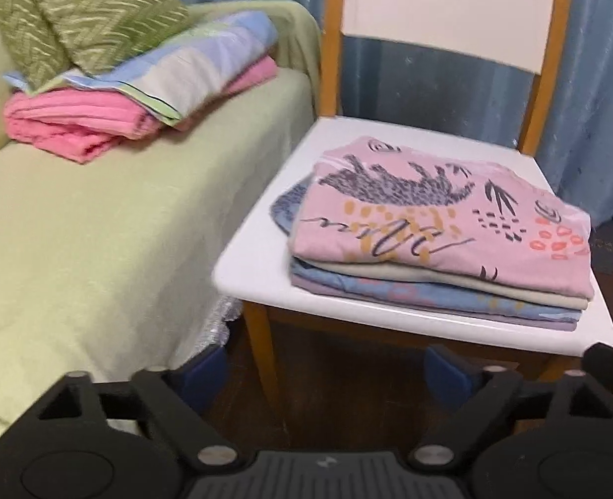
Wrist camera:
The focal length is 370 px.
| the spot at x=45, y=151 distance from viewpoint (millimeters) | 522 |
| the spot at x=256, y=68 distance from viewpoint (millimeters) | 699 |
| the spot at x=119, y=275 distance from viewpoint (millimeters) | 361 |
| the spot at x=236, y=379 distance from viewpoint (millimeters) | 690 |
